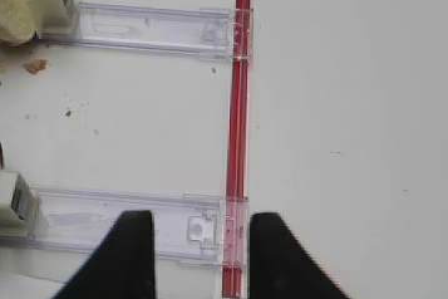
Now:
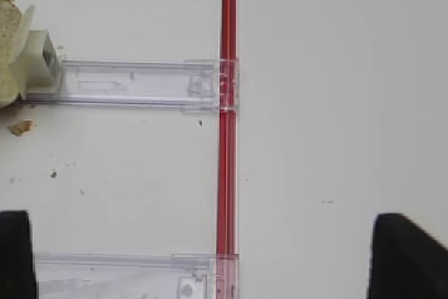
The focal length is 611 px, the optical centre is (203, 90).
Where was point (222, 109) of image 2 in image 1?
[236, 58]
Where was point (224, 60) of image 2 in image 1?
[238, 10]
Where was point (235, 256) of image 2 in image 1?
[244, 199]
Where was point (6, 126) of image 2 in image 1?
[22, 64]
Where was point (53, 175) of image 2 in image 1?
[68, 113]
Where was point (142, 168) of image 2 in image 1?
[155, 112]
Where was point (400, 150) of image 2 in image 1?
[409, 105]
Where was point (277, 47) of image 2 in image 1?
out of view
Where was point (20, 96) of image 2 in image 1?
[36, 34]
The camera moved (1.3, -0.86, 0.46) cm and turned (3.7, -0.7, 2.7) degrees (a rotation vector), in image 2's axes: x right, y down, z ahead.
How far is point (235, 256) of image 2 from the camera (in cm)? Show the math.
Same point in image 1: (244, 199)
Lens distortion: small
Corrected for the turn = (244, 199) rotated by (-3.7, 0.7, -2.7) degrees = (258, 238)
Disparity in x = 258 - 235 = 23 px
Pixels from centre = 258 - 203 = 55 px
Depth = (focal length * move right - pixels from centre * move ahead) / disparity = (611 * 1.3 - 55 * 0.46) / 23 = (794.3 - 25.3) / 23 = 769 / 23 = 33.4 cm
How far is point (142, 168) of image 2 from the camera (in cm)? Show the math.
Same point in image 1: (155, 112)
Lens distortion: small
Corrected for the turn = (155, 112) rotated by (-3.7, 0.7, -2.7) degrees = (164, 154)
Disparity in x = 164 - 142 = 22 px
Pixels from centre = 164 - 203 = -39 px
Depth = (focal length * move right - pixels from centre * move ahead) / disparity = (611 * 1.3 - (-39) * 0.46) / 22 = (794.3 - (-17.94)) / 22 = 812.24 / 22 = 36.9 cm
